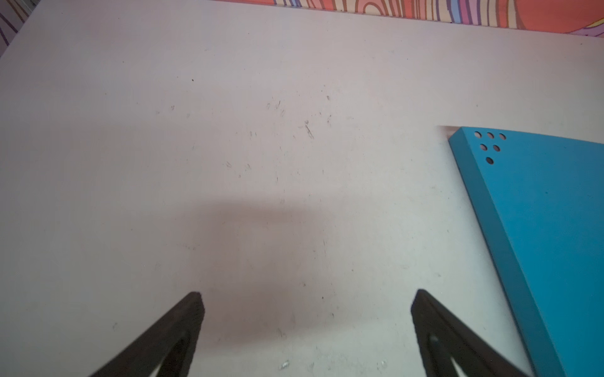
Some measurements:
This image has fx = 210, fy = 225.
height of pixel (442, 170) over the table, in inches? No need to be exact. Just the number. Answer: 0
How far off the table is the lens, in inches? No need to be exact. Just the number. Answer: 7
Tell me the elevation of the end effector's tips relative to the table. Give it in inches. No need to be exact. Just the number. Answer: 3
